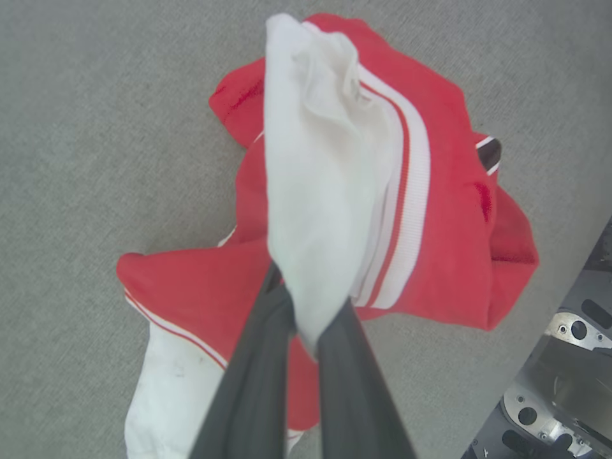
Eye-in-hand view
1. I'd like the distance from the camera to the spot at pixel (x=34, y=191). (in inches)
The depth is 8 in.
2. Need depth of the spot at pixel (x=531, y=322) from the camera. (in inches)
The spot at pixel (x=531, y=322) sits about 9 in away.
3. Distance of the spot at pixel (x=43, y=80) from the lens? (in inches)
The depth is 9 in.
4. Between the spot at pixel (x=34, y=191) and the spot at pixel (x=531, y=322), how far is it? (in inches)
Around 15 in.
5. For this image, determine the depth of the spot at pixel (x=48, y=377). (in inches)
Approximately 8 in.
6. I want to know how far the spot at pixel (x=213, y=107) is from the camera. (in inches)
That's 8 in.
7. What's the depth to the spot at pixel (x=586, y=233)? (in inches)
Somewhere near 9 in.
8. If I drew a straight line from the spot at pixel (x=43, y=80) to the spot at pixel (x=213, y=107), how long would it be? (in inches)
The distance is about 5 in.
